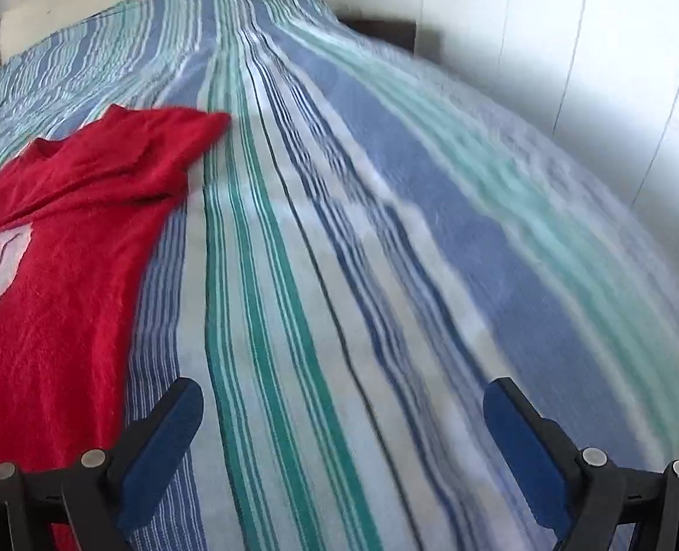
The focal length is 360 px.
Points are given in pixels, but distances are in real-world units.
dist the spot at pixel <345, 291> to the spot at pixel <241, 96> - 32 centimeters.
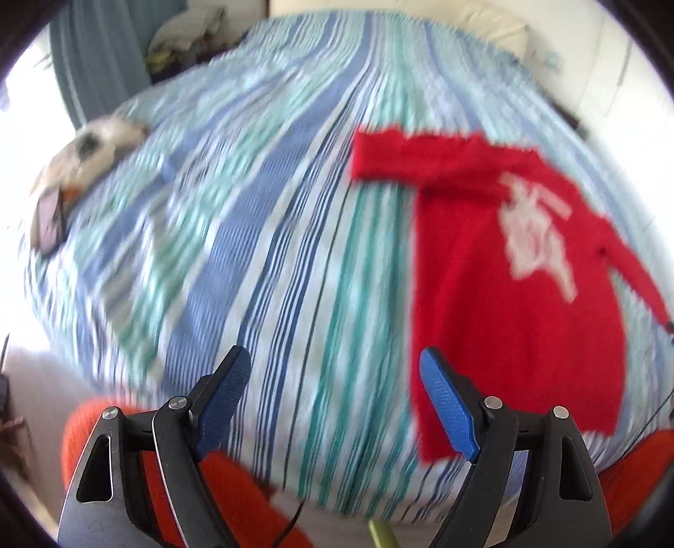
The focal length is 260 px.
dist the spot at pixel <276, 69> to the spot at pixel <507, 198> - 81 centimeters.
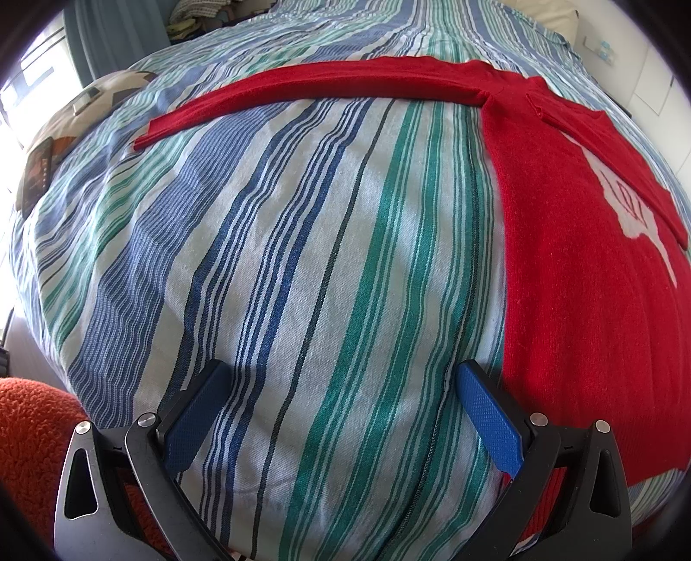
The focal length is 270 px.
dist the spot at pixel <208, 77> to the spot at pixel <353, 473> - 41 centimeters.
